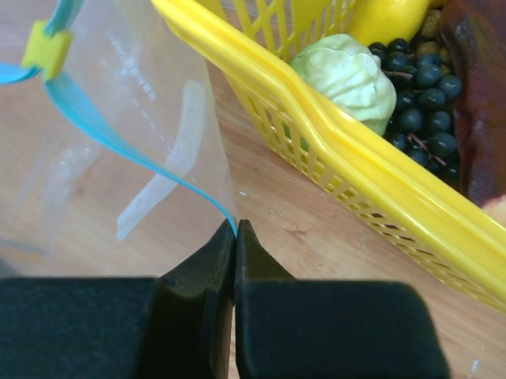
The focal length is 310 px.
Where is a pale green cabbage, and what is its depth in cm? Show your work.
Location: (340, 67)
Opposite edges: (309, 45), (394, 107)
Apparent size = sqrt((394 - 309)^2 + (107 - 45)^2) = 105 px
Physical size ≈ 7.9 cm
Distance = focal length * physical size / apparent size = 310 * 7.9 / 105 = 23.3 cm
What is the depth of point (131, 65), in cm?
38.3
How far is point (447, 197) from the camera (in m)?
0.10
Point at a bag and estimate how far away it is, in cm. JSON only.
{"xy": [116, 183], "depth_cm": 36.6}
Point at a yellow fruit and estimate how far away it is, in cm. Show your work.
Location: (383, 21)
Opposite edges: (350, 22), (422, 22)
Apparent size = 422 - 350 = 72 px
Physical size ≈ 6.5 cm
Distance = focal length * physical size / apparent size = 310 * 6.5 / 72 = 28.0 cm
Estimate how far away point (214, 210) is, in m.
0.35
